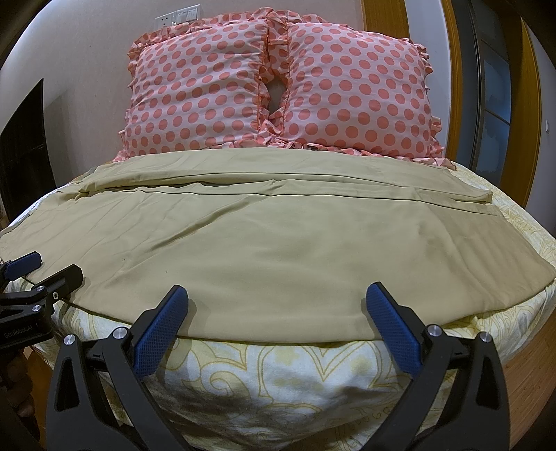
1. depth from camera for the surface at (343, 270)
13 centimeters
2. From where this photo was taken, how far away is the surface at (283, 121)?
48 centimeters
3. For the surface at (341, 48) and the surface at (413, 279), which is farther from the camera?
The surface at (341, 48)
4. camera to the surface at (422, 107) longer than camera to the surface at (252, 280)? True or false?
True
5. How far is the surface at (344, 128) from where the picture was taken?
41 centimeters
